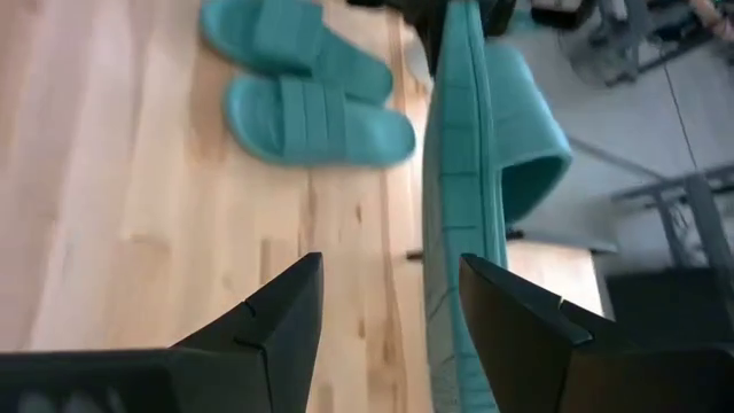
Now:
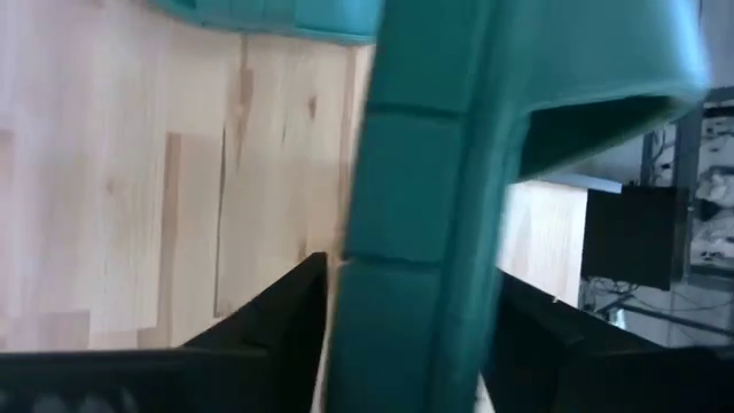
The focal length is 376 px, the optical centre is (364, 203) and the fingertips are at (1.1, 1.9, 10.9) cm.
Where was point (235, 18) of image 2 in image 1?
[307, 157]
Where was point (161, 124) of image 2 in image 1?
[257, 234]
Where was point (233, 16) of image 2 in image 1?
[306, 156]
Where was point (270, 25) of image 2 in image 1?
[331, 160]
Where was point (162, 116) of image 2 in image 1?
[258, 228]
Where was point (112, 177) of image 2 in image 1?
[227, 273]
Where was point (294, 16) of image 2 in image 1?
[346, 152]
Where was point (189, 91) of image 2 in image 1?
[275, 209]
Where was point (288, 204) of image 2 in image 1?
[347, 290]
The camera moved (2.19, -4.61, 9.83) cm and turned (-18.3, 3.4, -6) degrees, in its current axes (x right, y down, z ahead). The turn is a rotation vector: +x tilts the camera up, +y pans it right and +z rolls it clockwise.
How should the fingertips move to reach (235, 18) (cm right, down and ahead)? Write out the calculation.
Same point in image 1: (307, 157)
Lens distortion: small
Without the rotation = (307, 157) rotated by (18.3, -3.4, 6) degrees = (289, 16)
Parallax in x = 289 - 235 = 54 px
Pixels from centre = 289 - 364 = -75 px
Depth = (focal length × move right - pixels from centre × move ahead) / parallax = (376 × 2.19 - (-75) × 9.83) / 54 = (823.44 - (-737.25)) / 54 = 1560.69 / 54 = 28.9 cm
Right of the camera = (x - centre x) × depth / focal length = (235 - 364) × 28.9 / 376 = -9.9 cm
Down from the camera = (y - centre y) × depth / focal length = (18 - 203) × 28.9 / 376 = -14.2 cm
Offset = (right, down, depth) - fingertips = (-9.9, -14.2, 28.9) - (1.1, 1.9, 10.9) = (-11.0, -16.1, 18.0) cm
Is that point where the fingertips would close? no
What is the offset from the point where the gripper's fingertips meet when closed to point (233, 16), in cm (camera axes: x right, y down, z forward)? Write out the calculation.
Same point in image 1: (306, 156)
Lens distortion: small
Without the rotation = (306, 156) rotated by (18.3, -3.4, 6) degrees = (288, 15)
Parallax in x = 288 - 233 = 55 px
Pixels from centre = 288 - 364 = -76 px
Depth = (focal length × move right - pixels from centre × move ahead) / parallax = (376 × 2.19 - (-76) × 9.83) / 55 = (823.44 - (-747.08)) / 55 = 1570.52 / 55 = 28.6 cm
Right of the camera ≈ -10.1 cm
Down from the camera ≈ -14.4 cm
Offset = (right, down, depth) - fingertips = (-10.1, -14.4, 28.6) - (1.1, 1.9, 10.9) = (-11.2, -16.3, 17.7) cm
Is that point where the fingertips would close? no
